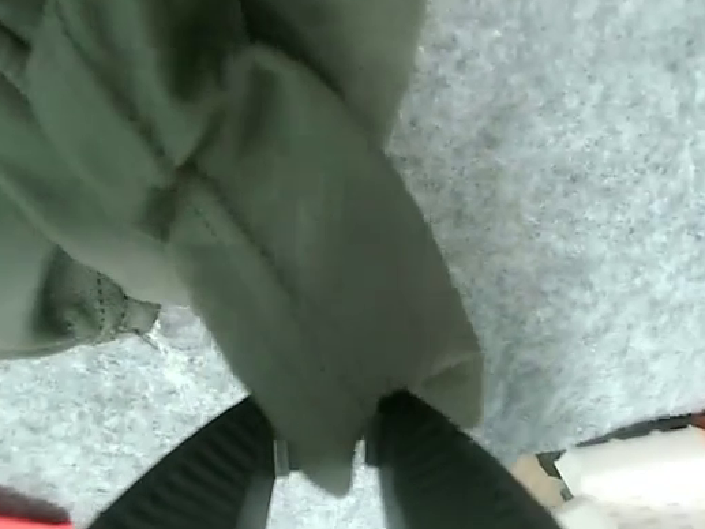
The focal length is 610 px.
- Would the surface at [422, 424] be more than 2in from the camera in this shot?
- yes
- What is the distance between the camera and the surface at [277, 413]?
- 4.9in
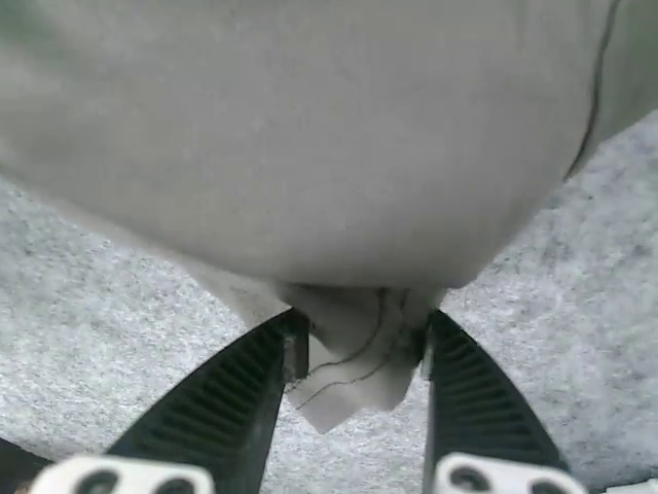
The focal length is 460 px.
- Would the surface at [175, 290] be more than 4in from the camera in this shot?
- yes
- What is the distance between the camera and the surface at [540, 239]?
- 5.3in
